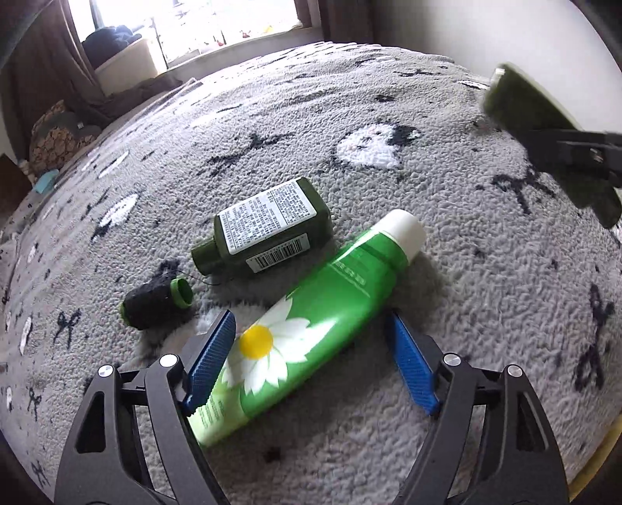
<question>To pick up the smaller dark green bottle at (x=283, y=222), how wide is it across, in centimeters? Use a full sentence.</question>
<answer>The smaller dark green bottle at (x=283, y=222) has a width of 4.2 cm.</answer>
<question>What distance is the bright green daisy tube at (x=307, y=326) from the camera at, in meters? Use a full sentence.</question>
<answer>The bright green daisy tube at (x=307, y=326) appears at a camera distance of 0.100 m.</answer>
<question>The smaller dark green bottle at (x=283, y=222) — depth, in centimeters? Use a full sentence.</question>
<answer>Looking through the camera, the smaller dark green bottle at (x=283, y=222) is about 12.3 cm away.</answer>
